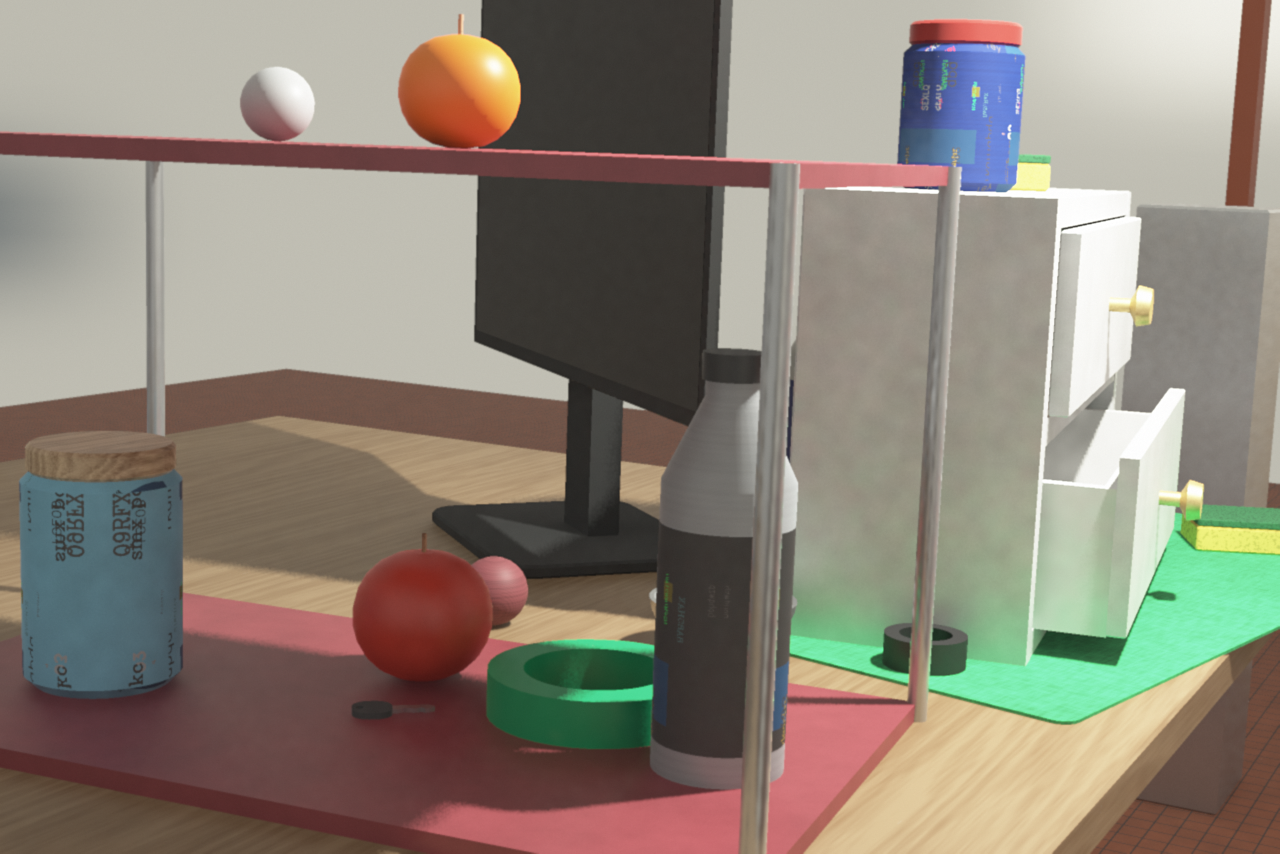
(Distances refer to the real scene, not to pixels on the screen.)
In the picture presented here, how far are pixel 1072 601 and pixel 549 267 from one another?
50.8 centimetres

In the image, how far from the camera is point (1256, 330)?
2578 mm

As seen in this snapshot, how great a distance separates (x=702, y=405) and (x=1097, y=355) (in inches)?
17.96

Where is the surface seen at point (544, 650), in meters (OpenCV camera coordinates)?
(-0.051, 0.120, 0.963)

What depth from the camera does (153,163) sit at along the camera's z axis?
1112mm

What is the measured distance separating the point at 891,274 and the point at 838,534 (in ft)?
0.538

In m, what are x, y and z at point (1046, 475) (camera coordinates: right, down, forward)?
(0.326, 0.039, 1.437)

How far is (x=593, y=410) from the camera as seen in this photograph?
1.345 metres

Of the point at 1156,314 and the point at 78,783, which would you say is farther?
the point at 1156,314

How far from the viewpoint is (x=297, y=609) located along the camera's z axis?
115.7 cm

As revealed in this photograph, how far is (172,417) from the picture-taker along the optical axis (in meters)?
6.091

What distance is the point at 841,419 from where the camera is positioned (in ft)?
3.609

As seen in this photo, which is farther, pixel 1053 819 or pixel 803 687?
pixel 803 687

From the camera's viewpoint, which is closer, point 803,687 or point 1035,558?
point 803,687

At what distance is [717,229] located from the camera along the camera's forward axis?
3.643ft

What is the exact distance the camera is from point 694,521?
0.816 meters

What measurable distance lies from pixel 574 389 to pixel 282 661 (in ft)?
1.416
